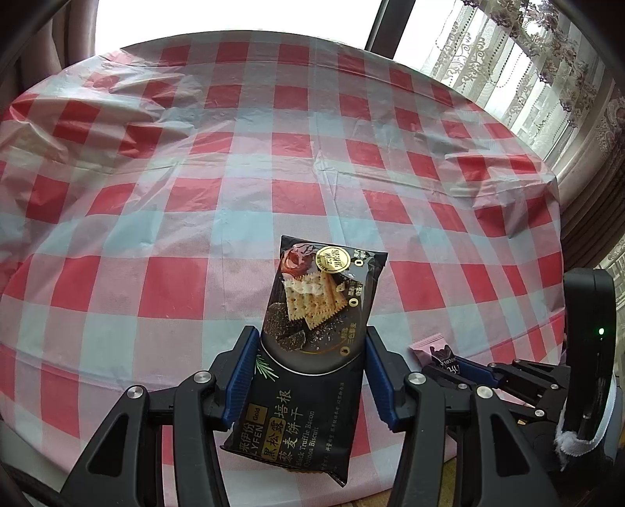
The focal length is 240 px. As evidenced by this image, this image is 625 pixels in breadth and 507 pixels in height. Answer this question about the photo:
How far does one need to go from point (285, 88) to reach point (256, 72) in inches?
2.46

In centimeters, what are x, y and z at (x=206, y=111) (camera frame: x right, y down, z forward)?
(-15.8, -24.7, 29.1)

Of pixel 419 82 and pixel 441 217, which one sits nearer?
pixel 441 217

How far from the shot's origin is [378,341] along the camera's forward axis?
0.332ft

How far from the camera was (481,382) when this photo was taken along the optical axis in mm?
135

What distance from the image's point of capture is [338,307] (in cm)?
11.4

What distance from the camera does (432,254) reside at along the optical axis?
0.829ft

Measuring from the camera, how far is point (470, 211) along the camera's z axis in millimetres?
334

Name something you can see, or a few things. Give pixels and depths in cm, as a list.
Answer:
- counter (218, 187): 23.7 cm
- black biscuit pack (312, 331): 10.9 cm

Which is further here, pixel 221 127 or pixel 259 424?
pixel 221 127

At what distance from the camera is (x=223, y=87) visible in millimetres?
295

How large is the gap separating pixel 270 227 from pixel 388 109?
1.130 ft

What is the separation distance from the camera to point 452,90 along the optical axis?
378 mm

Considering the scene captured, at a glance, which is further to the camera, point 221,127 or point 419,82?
point 419,82

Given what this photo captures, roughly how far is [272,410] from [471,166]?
0.473 metres

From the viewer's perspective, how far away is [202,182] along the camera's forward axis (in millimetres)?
236

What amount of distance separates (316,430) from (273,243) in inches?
6.28

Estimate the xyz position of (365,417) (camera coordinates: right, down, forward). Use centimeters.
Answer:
(4.1, 10.7, 14.8)
